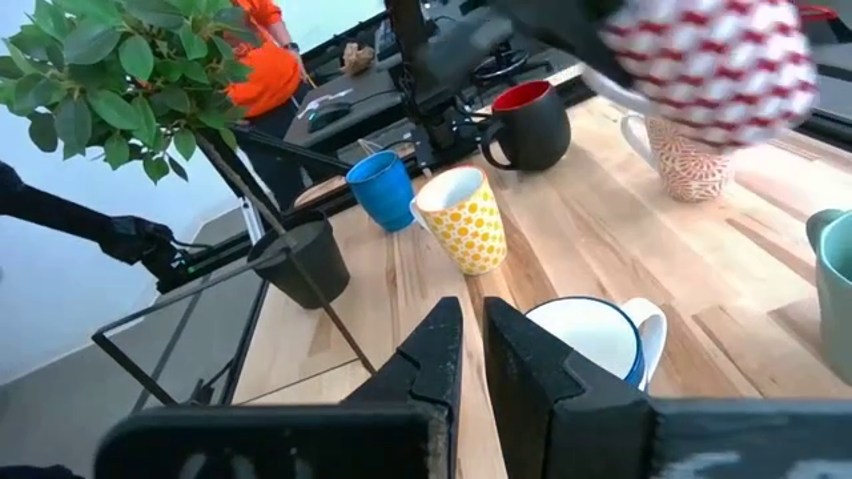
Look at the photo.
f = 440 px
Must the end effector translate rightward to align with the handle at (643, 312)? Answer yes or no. yes
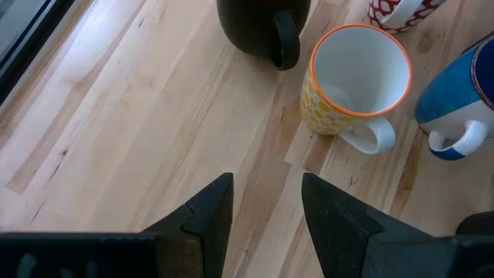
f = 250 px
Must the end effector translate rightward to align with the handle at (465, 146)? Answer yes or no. yes
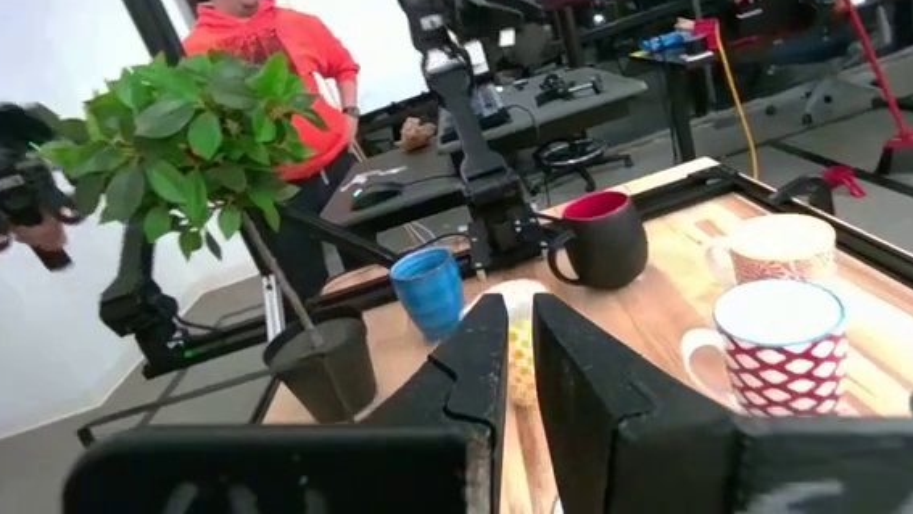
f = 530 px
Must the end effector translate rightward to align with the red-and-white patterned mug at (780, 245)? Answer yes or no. yes
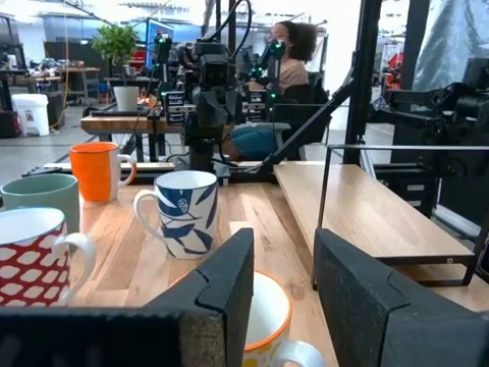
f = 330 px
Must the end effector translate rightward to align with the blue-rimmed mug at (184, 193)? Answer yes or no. no
